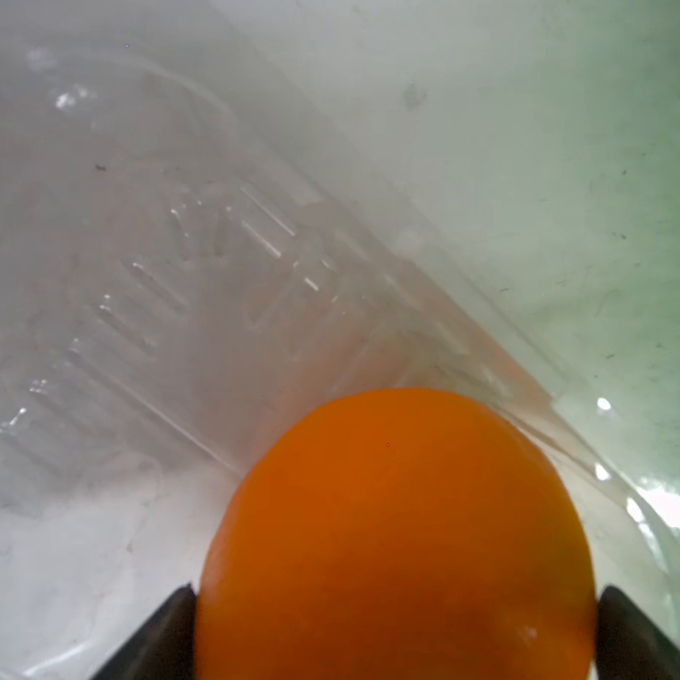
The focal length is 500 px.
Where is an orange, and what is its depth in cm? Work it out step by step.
Location: (399, 603)
Edge pixels: (200, 584), (593, 584)
Size in the image = 593 - 200 = 393 px
Physical size ~ 6.7 cm
Depth = focal length * physical size / size in the image = 500 * 6.7 / 393 = 8.5 cm
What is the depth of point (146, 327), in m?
0.12
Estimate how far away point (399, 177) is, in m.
0.12
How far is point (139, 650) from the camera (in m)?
0.08
